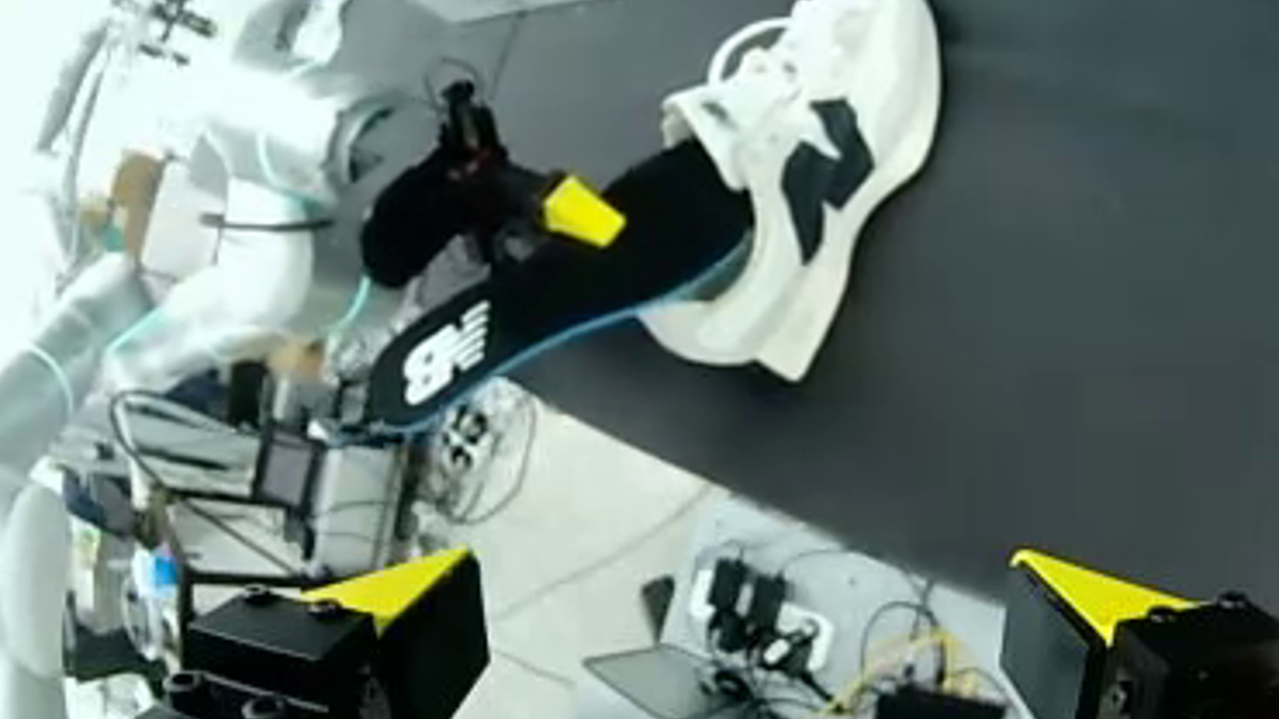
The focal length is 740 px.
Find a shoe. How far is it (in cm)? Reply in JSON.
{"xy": [817, 105], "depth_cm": 42.0}
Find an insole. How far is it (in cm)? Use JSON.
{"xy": [686, 236], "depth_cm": 39.0}
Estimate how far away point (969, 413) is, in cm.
40.0
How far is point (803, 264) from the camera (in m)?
0.432
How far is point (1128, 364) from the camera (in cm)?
35.3
